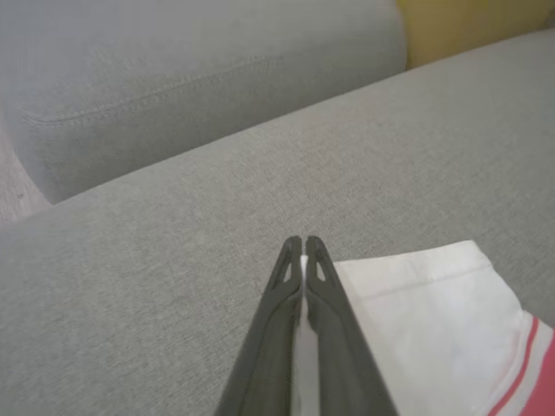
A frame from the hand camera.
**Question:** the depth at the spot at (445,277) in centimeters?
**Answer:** 15.0 centimeters

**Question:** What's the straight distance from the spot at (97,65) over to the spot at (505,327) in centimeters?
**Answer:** 39.9 centimeters

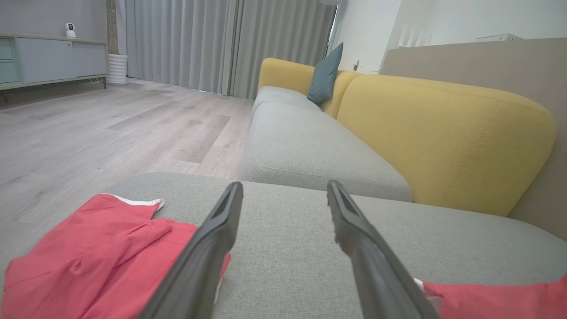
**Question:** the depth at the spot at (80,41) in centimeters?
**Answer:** 190.6 centimeters

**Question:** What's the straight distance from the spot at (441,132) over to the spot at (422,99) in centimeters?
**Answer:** 18.7 centimeters

